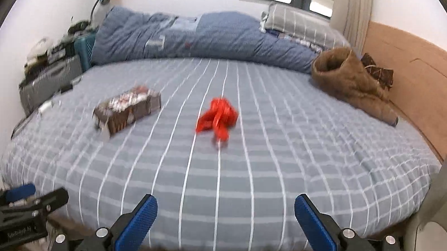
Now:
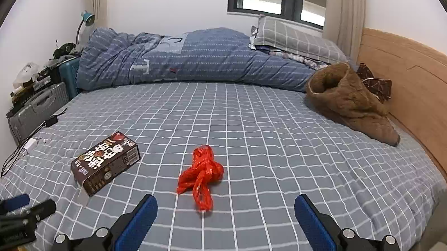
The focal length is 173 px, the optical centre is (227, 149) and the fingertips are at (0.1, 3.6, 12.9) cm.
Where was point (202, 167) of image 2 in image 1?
[220, 108]
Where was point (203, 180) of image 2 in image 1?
[221, 119]
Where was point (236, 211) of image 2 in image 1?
[250, 149]
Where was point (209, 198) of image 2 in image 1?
[226, 133]
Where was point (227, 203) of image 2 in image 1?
[240, 142]
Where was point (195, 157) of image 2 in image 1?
[212, 105]
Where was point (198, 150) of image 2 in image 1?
[215, 100]
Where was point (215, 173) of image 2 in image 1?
[231, 116]
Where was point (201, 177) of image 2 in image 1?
[219, 115]
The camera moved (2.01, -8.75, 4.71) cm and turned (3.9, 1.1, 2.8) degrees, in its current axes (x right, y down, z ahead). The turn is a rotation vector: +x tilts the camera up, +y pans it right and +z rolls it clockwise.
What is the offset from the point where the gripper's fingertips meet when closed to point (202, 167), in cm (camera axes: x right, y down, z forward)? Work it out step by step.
Same point in image 1: (220, 108)
Lens distortion: small
With the camera's turn undone = (220, 108) rotated by (-3.9, -1.1, -2.8) degrees = (215, 121)
Parallax in y = 121 - 167 = -46 px
Pixels from centre = 121 - 149 = -28 px
Depth = (focal length * move down - pixels from centre * move ahead) / parallax = (173 * (-8.75) - (-28) * 4.71) / (-46) = (-1513.75 - (-131.88)) / (-46) = -1381.87 / (-46) = 30.0 cm
Right of the camera = (x - centre x) * depth / focal length = (202 - 227) * 30.0 / 173 = -4.3 cm
Down from the camera = (y - centre y) * depth / focal length = (167 - 149) * 30.0 / 173 = 3.1 cm
From the fingertips = (right, down, depth) - fingertips = (-4.3, 3.1, 30.0) - (0.1, 3.6, 12.9) = (-4.4, -0.5, 17.1) cm
Would closing now pinch that exact spot? no
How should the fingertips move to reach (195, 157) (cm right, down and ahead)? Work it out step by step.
Same point in image 1: (212, 105)
Lens distortion: small
With the camera's turn undone = (212, 105) rotated by (-3.9, -1.1, -2.8) degrees = (207, 118)
Parallax in y = 118 - 157 = -39 px
Pixels from centre = 118 - 149 = -31 px
Depth = (focal length * move down - pixels from centre * move ahead) / parallax = (173 * (-8.75) - (-31) * 4.71) / (-39) = (-1513.75 - (-146.01)) / (-39) = -1367.74 / (-39) = 35.1 cm
Right of the camera = (x - centre x) * depth / focal length = (195 - 227) * 35.1 / 173 = -6.5 cm
Down from the camera = (y - centre y) * depth / focal length = (157 - 149) * 35.1 / 173 = 1.6 cm
From the fingertips = (right, down, depth) - fingertips = (-6.5, 1.6, 35.1) - (0.1, 3.6, 12.9) = (-6.6, -2.0, 22.2) cm
Would closing now pinch that exact spot? no
